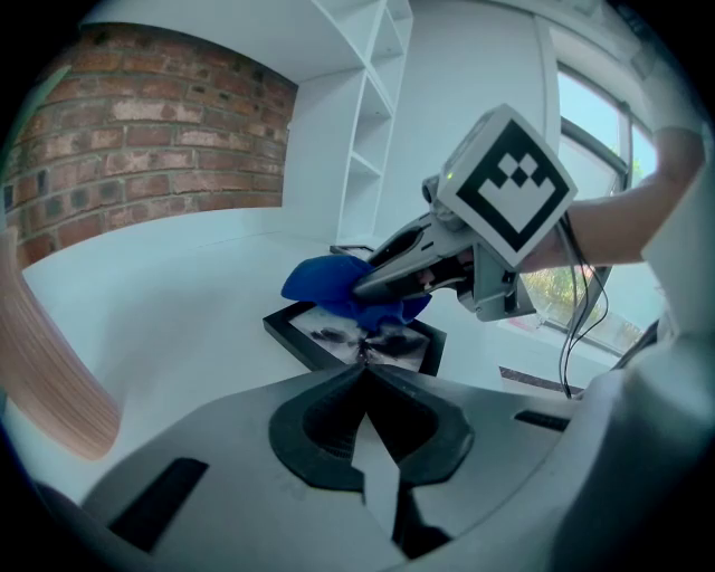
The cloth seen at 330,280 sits 165 mm from the camera.
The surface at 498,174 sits 54 mm from the camera.
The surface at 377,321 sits 166 mm from the camera.
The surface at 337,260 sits 169 mm from the camera.
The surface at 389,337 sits 158 mm from the camera.
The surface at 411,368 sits 128 mm from the camera.
